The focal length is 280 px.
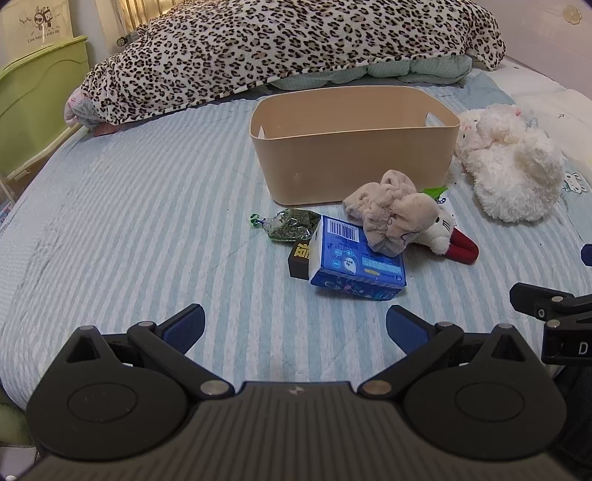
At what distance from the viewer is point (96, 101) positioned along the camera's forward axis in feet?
2.171

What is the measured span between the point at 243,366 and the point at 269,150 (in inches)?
9.83

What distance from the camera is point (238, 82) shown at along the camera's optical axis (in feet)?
2.297

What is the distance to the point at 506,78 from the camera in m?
0.606

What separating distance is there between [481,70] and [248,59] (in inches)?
30.96

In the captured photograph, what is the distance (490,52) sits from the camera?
59.9cm

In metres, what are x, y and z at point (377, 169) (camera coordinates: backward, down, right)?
(-0.346, -0.094, 0.106)

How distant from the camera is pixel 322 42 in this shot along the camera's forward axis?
0.620m

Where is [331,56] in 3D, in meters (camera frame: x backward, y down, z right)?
(-0.654, -0.522, 0.099)

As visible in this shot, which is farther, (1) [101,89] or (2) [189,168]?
(1) [101,89]

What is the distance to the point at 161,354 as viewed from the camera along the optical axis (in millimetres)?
73

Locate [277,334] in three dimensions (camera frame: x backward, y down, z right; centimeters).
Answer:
(-27.1, 9.6, -2.0)

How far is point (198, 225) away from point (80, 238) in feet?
0.883

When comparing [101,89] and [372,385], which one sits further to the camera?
[101,89]

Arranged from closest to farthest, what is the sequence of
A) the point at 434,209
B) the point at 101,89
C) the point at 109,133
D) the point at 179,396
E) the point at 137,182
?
1. the point at 179,396
2. the point at 434,209
3. the point at 137,182
4. the point at 101,89
5. the point at 109,133

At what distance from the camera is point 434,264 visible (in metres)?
0.302

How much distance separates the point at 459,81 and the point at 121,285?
1126mm

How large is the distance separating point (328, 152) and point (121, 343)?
0.989 feet

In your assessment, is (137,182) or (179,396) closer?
(179,396)

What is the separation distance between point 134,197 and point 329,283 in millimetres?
415

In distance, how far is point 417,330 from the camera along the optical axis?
104 mm

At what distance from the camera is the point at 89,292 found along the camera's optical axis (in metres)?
0.325

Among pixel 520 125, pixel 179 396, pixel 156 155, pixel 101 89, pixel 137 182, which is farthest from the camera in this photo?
pixel 101 89
